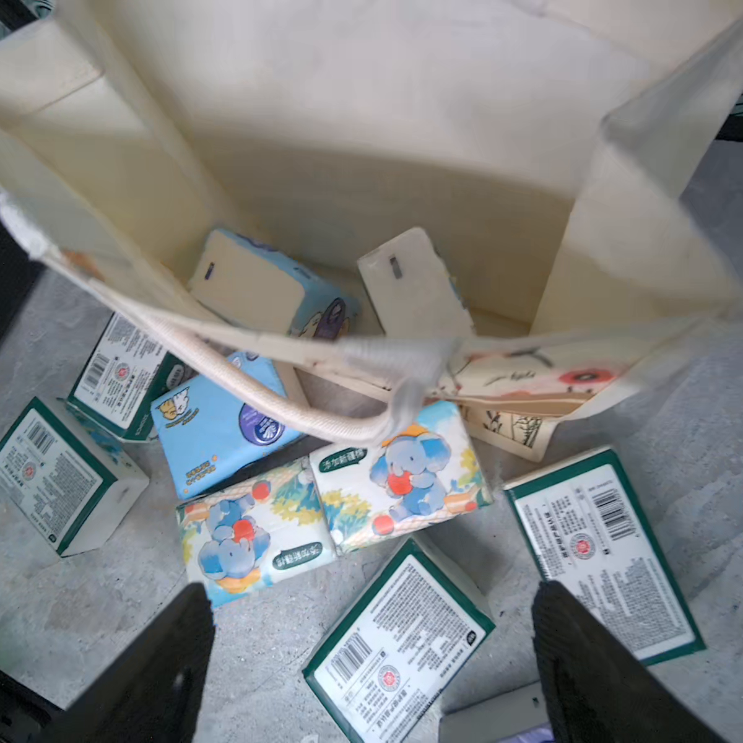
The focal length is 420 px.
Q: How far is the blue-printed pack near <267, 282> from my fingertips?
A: about 26.6 cm
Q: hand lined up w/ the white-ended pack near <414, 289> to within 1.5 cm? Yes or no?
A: no
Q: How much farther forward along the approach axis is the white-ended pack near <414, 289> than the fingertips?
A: about 20.1 cm
